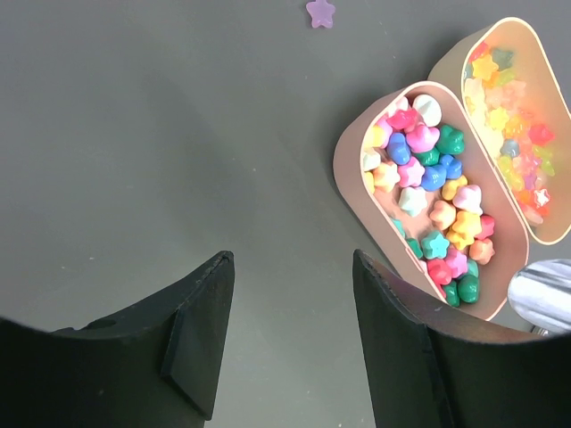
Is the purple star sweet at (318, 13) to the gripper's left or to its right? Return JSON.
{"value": "right"}

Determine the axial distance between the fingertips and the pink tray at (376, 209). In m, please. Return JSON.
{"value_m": 0.07}

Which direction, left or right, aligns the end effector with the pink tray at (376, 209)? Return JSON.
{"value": "right"}

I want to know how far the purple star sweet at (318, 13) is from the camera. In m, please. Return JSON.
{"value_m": 0.24}

